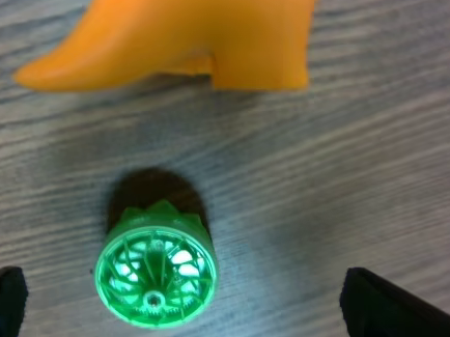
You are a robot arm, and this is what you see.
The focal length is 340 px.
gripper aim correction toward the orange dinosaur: right: 10 millimetres, up: 67 millimetres
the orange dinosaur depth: 78 millimetres
